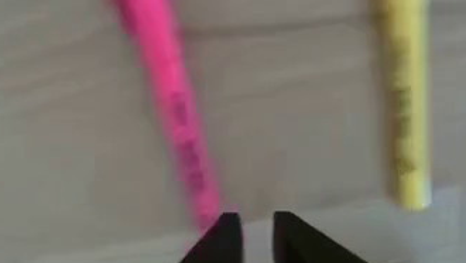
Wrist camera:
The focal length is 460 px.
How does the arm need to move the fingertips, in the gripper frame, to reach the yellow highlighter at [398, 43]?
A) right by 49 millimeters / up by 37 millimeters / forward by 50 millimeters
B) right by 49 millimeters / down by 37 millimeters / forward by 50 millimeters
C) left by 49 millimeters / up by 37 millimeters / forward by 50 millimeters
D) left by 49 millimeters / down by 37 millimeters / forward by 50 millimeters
A
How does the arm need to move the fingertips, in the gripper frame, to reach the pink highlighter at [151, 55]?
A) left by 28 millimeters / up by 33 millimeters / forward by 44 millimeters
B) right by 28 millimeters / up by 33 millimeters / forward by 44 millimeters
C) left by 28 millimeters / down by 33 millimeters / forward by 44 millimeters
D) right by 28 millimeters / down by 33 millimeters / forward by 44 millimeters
A
